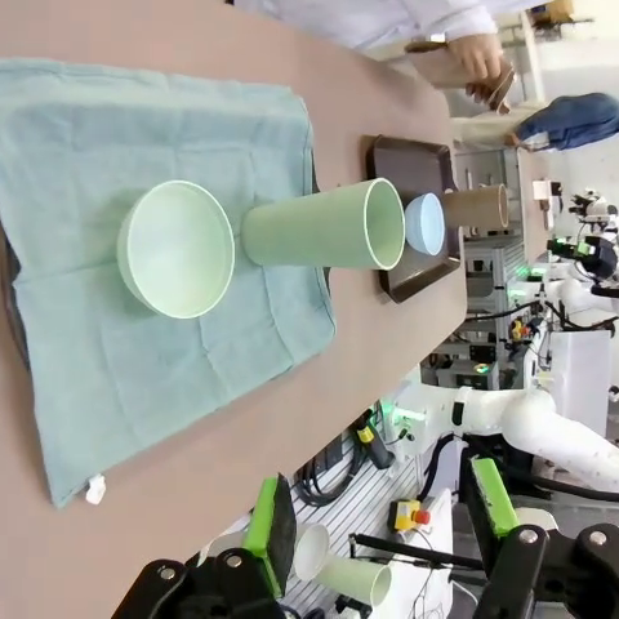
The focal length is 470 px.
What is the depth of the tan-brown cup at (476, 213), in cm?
95.3
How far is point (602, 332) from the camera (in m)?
2.547
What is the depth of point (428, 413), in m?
1.111
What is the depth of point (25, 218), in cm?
28.2
